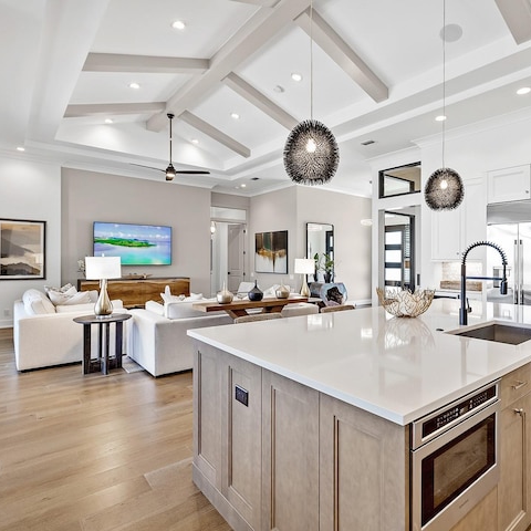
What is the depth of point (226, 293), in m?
4.449
